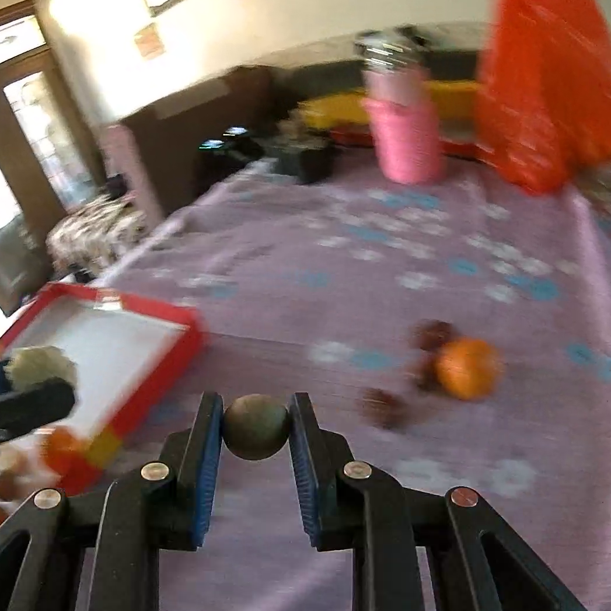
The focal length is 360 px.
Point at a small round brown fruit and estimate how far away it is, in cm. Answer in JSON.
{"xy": [257, 423], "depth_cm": 10.9}
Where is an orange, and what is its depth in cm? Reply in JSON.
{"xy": [468, 366], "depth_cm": 16.8}
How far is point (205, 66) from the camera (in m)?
1.926
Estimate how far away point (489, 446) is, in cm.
15.2
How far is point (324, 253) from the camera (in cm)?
33.8
